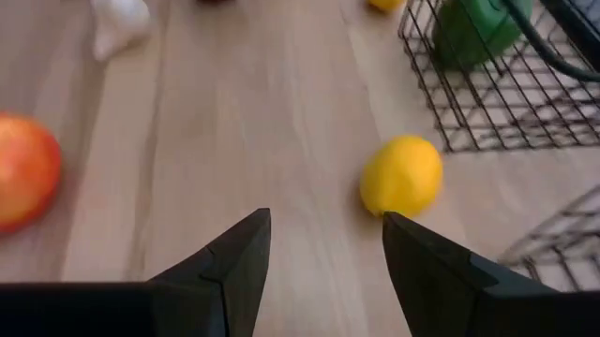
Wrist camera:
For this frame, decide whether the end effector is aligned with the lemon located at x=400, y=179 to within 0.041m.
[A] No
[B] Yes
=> A
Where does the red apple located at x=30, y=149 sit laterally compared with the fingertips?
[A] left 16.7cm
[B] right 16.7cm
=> A
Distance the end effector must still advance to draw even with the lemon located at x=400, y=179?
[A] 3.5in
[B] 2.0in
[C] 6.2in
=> A
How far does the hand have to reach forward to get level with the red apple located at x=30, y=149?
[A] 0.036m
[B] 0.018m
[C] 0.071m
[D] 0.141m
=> C
